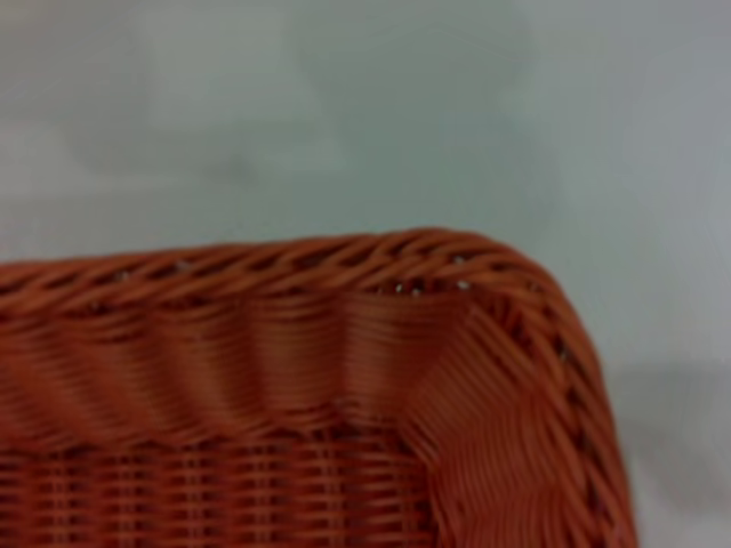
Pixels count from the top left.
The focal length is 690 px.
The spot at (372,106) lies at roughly 10.7 in from the camera.
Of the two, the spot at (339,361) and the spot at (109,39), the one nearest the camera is the spot at (339,361).
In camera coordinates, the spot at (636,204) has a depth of 10.2 in.
